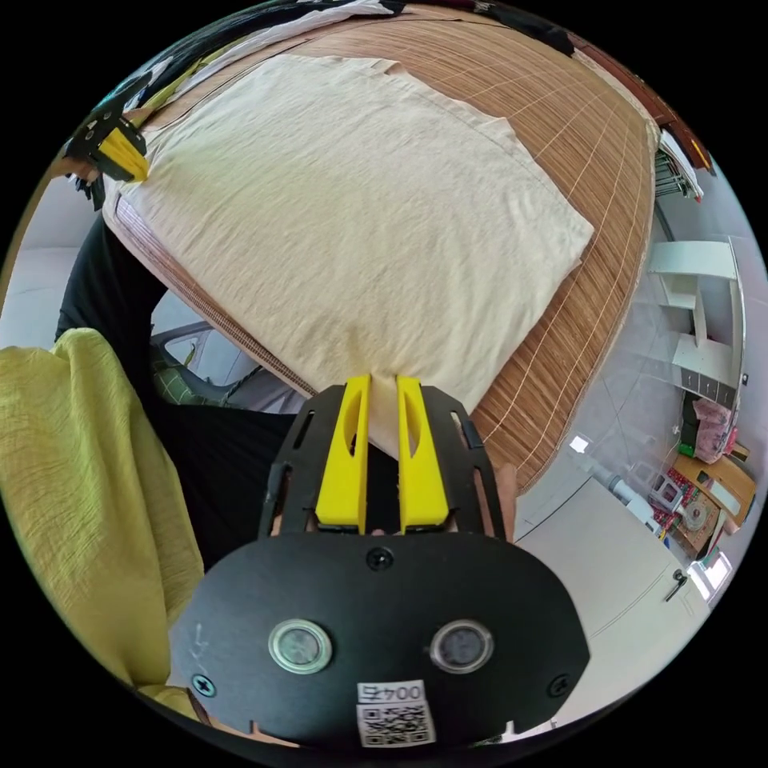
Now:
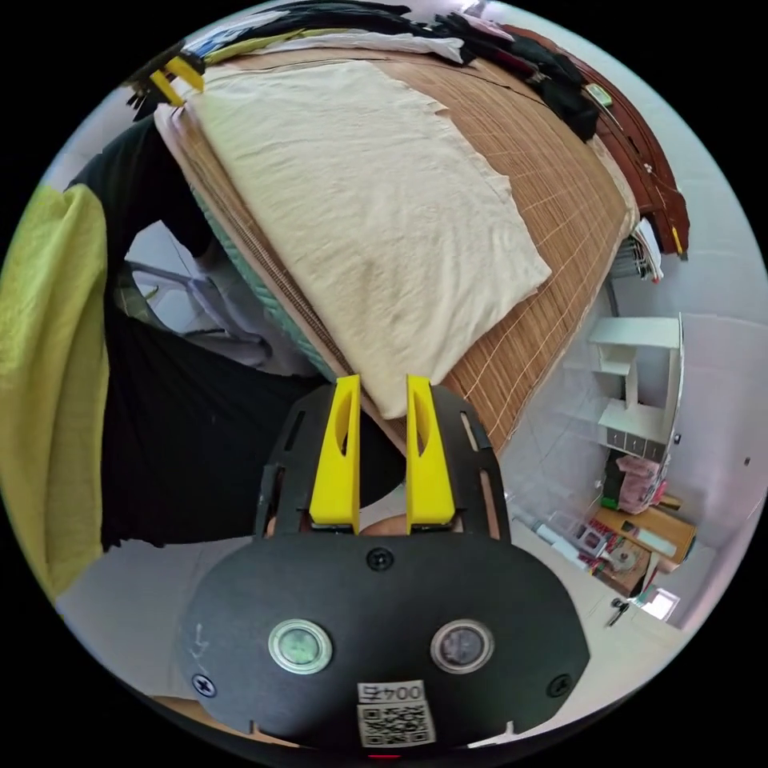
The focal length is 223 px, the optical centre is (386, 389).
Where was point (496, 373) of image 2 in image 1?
[538, 382]
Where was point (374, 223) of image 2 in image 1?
[345, 267]
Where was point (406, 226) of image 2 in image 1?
[387, 248]
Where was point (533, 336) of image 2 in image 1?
[583, 318]
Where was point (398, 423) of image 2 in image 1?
hidden
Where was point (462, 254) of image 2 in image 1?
[472, 250]
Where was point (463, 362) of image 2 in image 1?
[493, 390]
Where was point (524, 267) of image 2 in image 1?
[558, 235]
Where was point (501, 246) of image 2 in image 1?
[523, 216]
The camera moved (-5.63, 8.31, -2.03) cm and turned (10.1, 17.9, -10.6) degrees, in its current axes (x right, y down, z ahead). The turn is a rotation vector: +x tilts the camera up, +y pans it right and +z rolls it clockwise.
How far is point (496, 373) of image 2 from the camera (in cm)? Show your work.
In image 1: (538, 382)
Lens distortion: too large to triangulate
Estimated depth ≈ 28.4 cm
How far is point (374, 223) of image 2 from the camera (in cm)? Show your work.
In image 1: (345, 267)
Lens distortion: too large to triangulate
Estimated depth ≈ 18.4 cm
